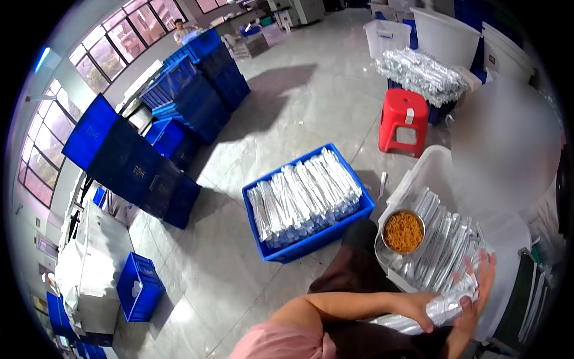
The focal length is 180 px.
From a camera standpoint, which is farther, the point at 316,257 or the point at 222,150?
the point at 222,150

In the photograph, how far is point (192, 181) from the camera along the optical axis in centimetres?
128.4

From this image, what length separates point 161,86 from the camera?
96.9cm

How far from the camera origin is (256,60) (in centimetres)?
222.6

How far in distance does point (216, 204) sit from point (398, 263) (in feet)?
3.80

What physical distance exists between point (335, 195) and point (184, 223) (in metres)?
1.11

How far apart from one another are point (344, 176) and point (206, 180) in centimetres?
108.0

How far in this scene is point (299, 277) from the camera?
876 millimetres

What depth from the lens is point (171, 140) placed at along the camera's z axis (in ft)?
4.44

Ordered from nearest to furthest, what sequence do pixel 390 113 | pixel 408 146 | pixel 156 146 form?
pixel 390 113 < pixel 408 146 < pixel 156 146

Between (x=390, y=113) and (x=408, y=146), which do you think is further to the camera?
(x=408, y=146)

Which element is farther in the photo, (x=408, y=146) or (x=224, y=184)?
(x=224, y=184)

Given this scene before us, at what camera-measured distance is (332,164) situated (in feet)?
2.85

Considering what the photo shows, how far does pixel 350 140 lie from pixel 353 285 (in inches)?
38.05

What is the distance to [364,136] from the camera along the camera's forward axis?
3.739 ft

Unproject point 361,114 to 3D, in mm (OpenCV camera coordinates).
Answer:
(521, -569, 1202)

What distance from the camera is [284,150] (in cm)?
126.8

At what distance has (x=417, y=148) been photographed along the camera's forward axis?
2.916ft

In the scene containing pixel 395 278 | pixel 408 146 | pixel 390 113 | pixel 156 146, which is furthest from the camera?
pixel 156 146

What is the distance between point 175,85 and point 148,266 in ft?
4.91

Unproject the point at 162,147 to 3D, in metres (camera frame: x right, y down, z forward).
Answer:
(-1.134, -0.390, 1.296)

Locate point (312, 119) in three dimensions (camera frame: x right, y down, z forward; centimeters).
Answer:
(16.3, -55.8, 134.2)

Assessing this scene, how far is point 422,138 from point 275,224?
0.94 meters
